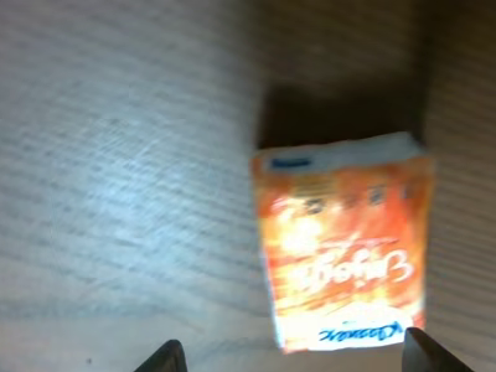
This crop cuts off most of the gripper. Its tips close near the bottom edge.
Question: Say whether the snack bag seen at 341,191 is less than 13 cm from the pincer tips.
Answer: Yes

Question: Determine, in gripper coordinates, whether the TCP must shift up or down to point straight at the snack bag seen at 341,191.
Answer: Up

